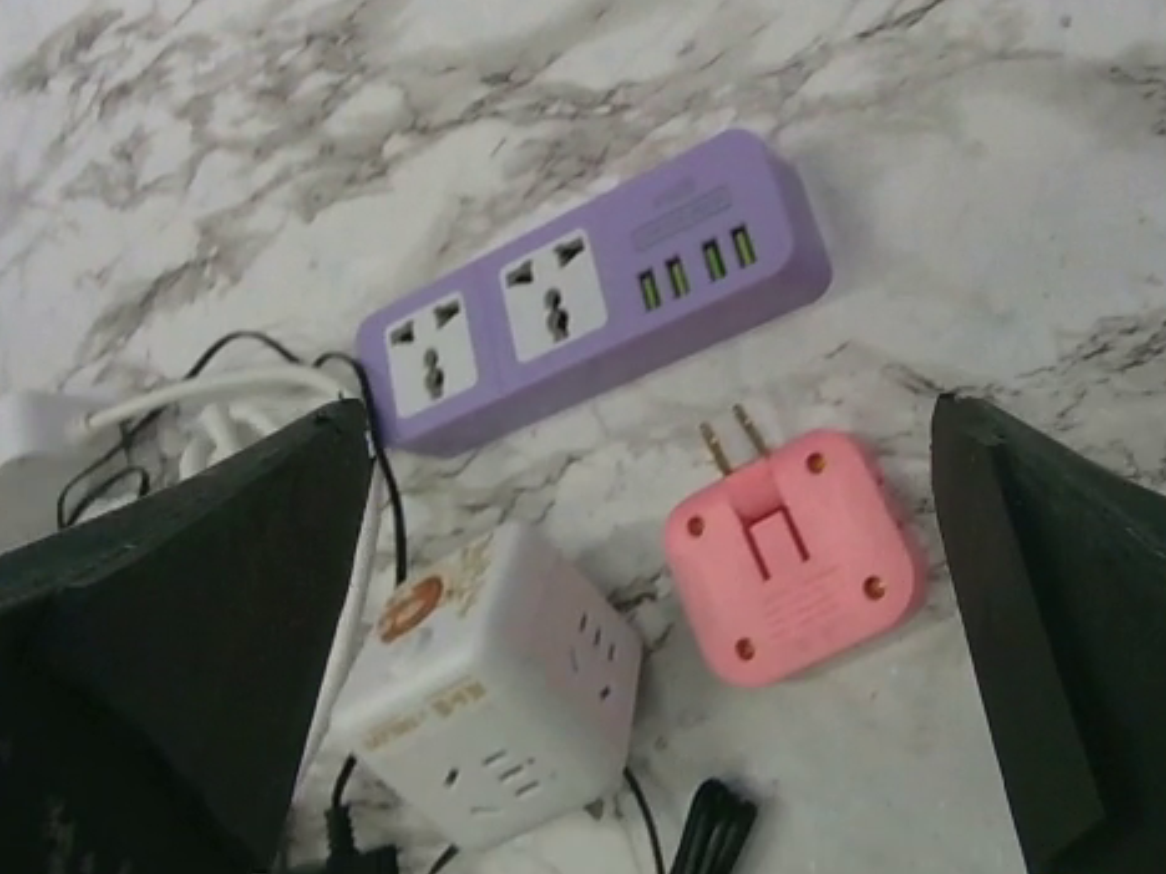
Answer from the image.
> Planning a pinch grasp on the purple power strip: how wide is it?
Around 5.5cm across.
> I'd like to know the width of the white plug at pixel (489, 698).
My estimate is 8.1cm.
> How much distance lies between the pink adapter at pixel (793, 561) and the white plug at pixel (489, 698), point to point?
It's about 8.5cm.
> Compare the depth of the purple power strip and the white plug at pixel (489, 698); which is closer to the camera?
The white plug is nearer.
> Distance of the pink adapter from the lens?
That's 26.3cm.
